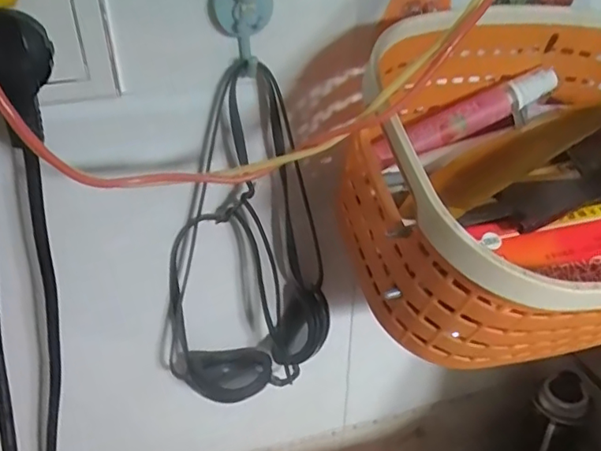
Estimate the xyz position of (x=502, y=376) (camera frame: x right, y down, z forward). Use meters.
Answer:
(0.183, 0.137, 0.519)

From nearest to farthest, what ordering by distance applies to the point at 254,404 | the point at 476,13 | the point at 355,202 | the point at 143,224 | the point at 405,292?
the point at 476,13 < the point at 405,292 < the point at 355,202 < the point at 143,224 < the point at 254,404

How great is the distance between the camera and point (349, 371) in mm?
452

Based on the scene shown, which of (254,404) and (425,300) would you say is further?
(254,404)

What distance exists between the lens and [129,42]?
33.7cm

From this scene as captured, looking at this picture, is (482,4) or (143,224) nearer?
(482,4)

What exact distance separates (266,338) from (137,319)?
91 mm

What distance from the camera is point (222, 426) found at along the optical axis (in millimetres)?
436

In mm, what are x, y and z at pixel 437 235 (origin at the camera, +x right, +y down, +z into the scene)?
(52, 4, 217)

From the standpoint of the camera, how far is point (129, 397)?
39.9 centimetres

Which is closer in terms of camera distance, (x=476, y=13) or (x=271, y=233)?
(x=476, y=13)

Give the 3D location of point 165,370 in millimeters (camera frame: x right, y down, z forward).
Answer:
(-93, 100, 394)

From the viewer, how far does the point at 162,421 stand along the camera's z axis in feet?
1.37

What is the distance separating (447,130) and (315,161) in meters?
0.08

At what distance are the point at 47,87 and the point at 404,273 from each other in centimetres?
18.6

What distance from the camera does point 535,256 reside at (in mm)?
241

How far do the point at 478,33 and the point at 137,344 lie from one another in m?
0.28

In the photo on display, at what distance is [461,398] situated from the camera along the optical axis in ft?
1.71

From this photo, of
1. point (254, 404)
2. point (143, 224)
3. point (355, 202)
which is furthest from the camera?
point (254, 404)

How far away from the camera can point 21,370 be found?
1.165 ft

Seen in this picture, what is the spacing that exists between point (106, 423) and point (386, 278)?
248 mm

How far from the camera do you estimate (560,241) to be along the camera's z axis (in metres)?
0.24

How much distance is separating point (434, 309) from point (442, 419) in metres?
0.32
